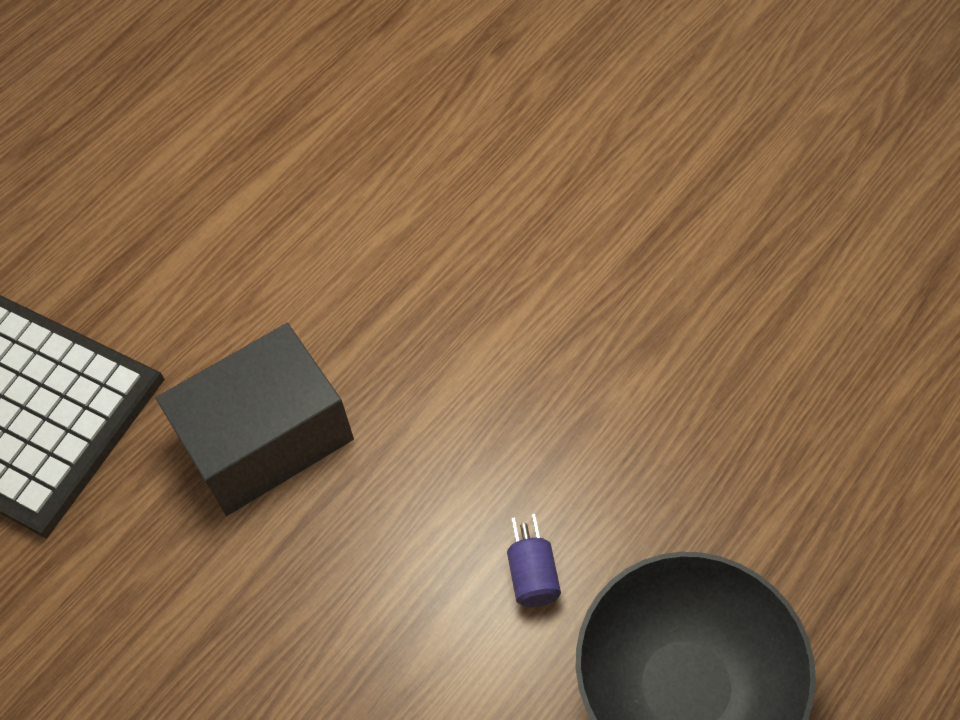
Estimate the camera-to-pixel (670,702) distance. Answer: about 27.3 inches
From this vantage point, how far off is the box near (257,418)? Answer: about 29.0 inches
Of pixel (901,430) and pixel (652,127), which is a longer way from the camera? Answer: pixel (652,127)
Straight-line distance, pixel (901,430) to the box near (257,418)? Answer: about 16.2 inches
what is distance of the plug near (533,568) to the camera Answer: about 28.0 inches
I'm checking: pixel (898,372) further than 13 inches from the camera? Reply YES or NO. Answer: YES
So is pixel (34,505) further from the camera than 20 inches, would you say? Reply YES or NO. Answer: YES
